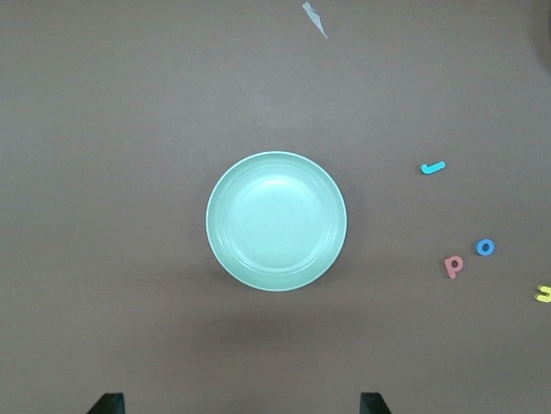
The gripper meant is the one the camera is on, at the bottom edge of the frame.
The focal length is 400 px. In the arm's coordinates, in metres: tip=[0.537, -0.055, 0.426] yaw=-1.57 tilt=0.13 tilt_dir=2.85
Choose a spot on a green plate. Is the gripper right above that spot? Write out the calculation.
Green plate: at (276, 211)
Where the gripper would land: (272, 232)
Offset right in the picture ≈ 0.006 m
Offset up in the picture ≈ 0.031 m
Picture right, in the arm's axes = (cos(yaw), sin(yaw)) = (cos(-1.57), sin(-1.57)) = (0.001, -1.000)
Picture up, in the arm's axes = (-sin(yaw), cos(yaw)) = (1.000, 0.001)
Move = offset right × picture right + offset up × picture up = 0.006 × (0.001, -1.000) + 0.031 × (1.000, 0.001) = (0.031, -0.006) m
Target = tip + move = (0.537, -0.055) + (0.031, -0.006) = (0.568, -0.061) m
Length of the move = √(0.031² + (-0.006)²) = 0.032 m
Lined up (within 0.02 m)? 0.032 ≥ 0.02, so no
